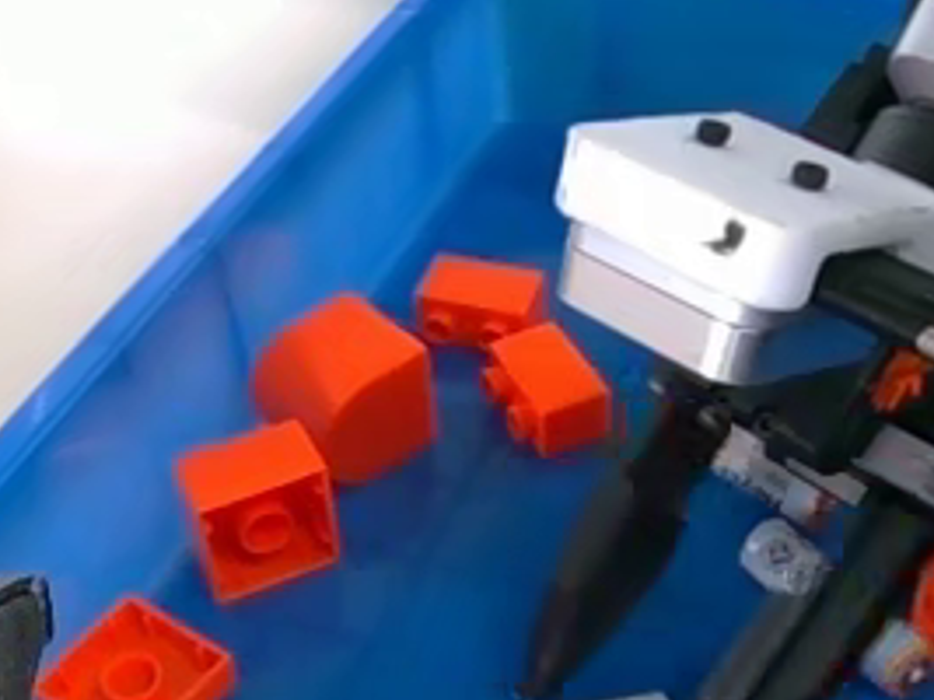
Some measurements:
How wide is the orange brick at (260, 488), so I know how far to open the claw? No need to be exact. 29 millimetres
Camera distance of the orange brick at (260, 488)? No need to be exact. 281 millimetres
